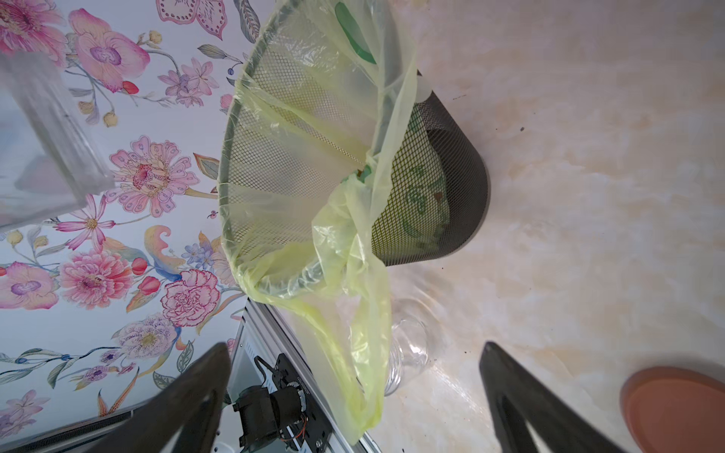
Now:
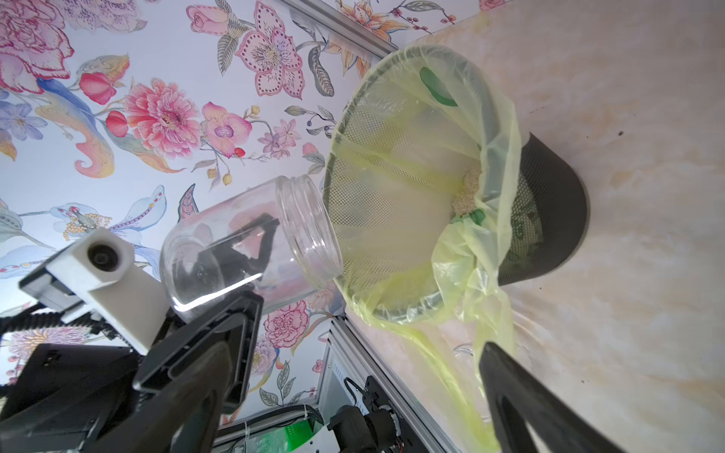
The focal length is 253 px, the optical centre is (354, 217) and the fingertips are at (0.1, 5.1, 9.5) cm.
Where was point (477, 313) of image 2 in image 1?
[357, 286]
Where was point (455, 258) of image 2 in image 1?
[336, 221]
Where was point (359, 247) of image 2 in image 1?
[261, 214]
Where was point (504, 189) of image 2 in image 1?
[387, 137]
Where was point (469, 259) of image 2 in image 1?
[351, 222]
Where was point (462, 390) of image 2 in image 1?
[348, 367]
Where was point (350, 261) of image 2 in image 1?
[248, 228]
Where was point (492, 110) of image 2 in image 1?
[396, 51]
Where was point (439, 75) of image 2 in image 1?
[354, 14]
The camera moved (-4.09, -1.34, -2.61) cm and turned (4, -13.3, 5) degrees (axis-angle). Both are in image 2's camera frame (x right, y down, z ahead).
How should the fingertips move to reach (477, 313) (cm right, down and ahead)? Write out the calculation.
Same point in image 1: (357, 286)
Lens distortion: small
With the camera's turn undone = (357, 286) rotated by (-4, 13.3, -5) degrees = (425, 305)
Disparity in x = 425 - 477 = -52 px
Pixels from centre = 425 - 354 = 71 px
Depth = (focal length * move right - pixels from centre * move ahead) / disparity = (253 * (-4.09) - 71 * (-2.61)) / (-52) = (-1034.77 - (-185.31)) / (-52) = -849.46 / (-52) = 16.3 cm
Right of the camera ~ 7.9 cm
Down from the camera ~ 5.8 cm
Offset = (right, down, depth) - fingertips = (7.9, 5.8, 16.3) - (0.1, 5.1, 9.5) = (7.8, 0.7, 6.8) cm
If I closed now, would that point be between the fingertips? no
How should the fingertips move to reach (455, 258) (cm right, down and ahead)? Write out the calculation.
Same point in image 1: (336, 221)
Lens distortion: small
With the camera's turn undone = (336, 221) rotated by (-4, 13.3, -5) degrees = (396, 238)
Disparity in x = 396 - 455 = -59 px
Pixels from centre = 396 - 354 = 42 px
Depth = (focal length * move right - pixels from centre * move ahead) / disparity = (253 * (-4.09) - 42 * (-2.61)) / (-59) = (-1034.77 - (-109.62)) / (-59) = -925.15 / (-59) = 15.7 cm
Right of the camera = (x - centre x) * depth / focal length = (455 - 354) * 15.7 / 253 = 6.3 cm
Down from the camera = (y - centre y) * depth / focal length = (258 - 217) * 15.7 / 253 = 2.5 cm
Offset = (right, down, depth) - fingertips = (6.3, 2.5, 15.7) - (0.1, 5.1, 9.5) = (6.2, -2.6, 6.2) cm
If I closed now, would that point be between the fingertips? no
